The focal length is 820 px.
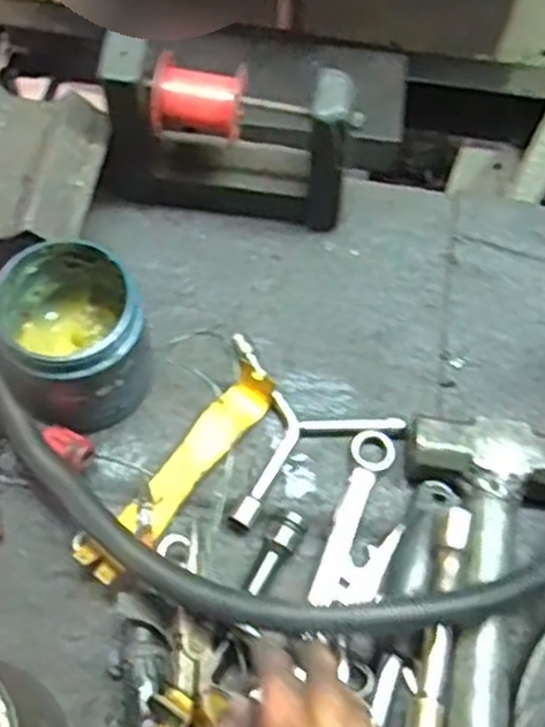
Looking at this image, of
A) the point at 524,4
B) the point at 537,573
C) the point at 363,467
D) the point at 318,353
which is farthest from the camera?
the point at 524,4

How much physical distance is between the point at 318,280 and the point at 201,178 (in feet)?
0.383

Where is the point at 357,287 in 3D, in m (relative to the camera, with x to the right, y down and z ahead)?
(0.064, -0.057, 0.622)

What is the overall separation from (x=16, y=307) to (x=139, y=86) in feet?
0.535

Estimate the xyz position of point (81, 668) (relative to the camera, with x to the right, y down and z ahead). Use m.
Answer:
(-0.117, 0.187, 0.488)

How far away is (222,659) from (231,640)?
1.2 centimetres

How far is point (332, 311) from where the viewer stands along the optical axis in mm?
614

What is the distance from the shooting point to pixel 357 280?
2.050 ft

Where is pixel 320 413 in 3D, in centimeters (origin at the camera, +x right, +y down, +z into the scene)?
(3.4, 3.5, 57.5)

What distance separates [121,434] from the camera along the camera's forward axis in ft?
1.833

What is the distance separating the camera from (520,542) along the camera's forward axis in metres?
0.528

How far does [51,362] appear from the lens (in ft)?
1.576

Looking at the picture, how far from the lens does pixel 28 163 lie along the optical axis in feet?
1.842

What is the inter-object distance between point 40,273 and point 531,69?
0.762 metres

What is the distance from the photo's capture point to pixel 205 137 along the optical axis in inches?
21.83

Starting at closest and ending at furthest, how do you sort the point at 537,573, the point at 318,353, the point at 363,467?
the point at 537,573, the point at 363,467, the point at 318,353

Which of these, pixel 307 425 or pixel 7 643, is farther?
pixel 307 425

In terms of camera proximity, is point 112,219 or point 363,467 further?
point 112,219

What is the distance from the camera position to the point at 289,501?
536 mm

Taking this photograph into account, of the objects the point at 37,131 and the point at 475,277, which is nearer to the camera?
the point at 37,131

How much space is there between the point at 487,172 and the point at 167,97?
2.524 feet

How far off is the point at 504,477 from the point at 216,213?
0.966 feet

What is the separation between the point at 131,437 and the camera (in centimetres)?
55.7
